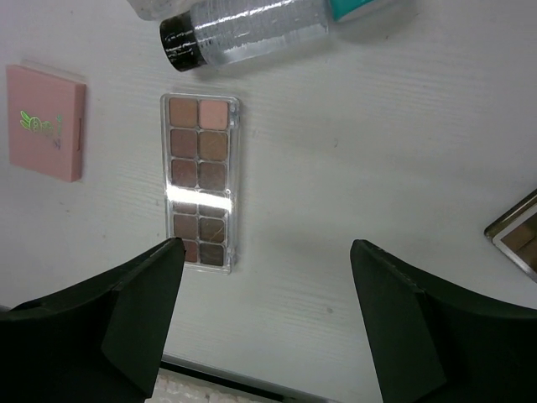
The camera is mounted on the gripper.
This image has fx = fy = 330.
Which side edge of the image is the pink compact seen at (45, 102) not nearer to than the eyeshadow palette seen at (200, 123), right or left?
right
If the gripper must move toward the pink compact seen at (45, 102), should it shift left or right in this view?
left
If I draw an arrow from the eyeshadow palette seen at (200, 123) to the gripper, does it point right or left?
right
